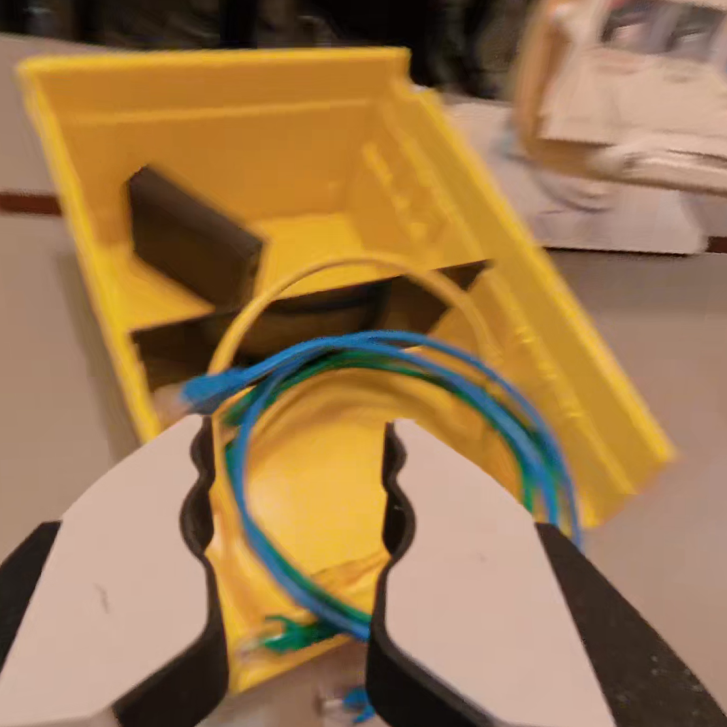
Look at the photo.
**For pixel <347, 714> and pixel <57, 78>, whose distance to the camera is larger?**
pixel <57, 78>

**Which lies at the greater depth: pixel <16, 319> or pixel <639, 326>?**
pixel <639, 326>

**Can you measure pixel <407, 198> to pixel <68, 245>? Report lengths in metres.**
0.217m

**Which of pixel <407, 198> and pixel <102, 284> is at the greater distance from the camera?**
pixel <407, 198>

